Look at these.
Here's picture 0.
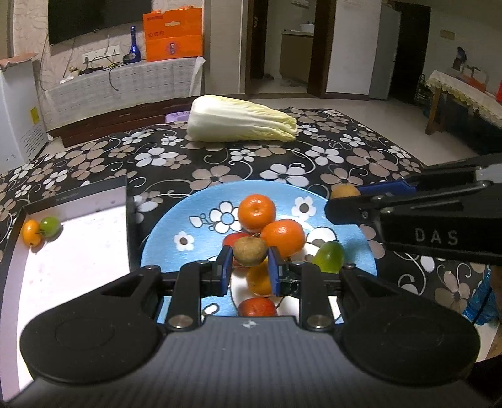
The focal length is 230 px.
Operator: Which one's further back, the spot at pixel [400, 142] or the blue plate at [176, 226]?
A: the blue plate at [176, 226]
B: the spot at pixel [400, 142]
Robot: B
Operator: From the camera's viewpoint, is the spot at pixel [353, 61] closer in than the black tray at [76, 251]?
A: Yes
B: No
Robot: B
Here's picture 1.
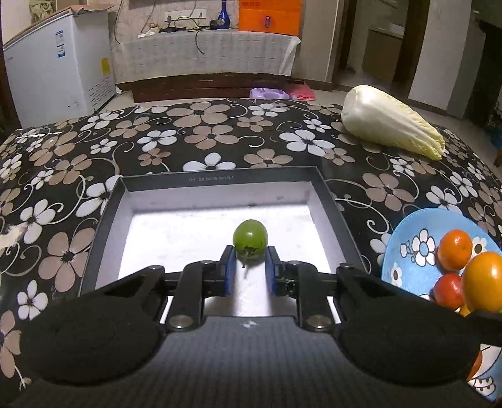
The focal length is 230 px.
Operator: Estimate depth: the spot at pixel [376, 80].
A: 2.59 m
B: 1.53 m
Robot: A
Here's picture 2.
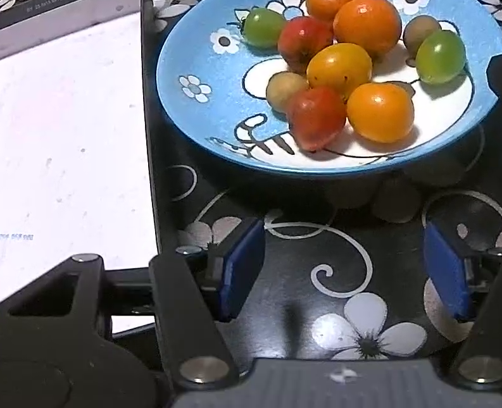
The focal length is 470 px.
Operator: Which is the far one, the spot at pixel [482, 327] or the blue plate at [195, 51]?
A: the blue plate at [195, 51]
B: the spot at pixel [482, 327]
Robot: A
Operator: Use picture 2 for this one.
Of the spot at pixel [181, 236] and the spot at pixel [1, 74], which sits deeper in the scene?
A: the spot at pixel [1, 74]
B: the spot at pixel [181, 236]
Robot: A
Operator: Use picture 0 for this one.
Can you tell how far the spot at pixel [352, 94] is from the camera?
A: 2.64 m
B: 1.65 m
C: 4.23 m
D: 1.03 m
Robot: A
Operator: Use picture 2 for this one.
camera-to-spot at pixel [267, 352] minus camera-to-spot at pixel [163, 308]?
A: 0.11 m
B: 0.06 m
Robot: A
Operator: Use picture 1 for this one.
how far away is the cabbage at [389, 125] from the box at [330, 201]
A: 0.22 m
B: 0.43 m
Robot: A
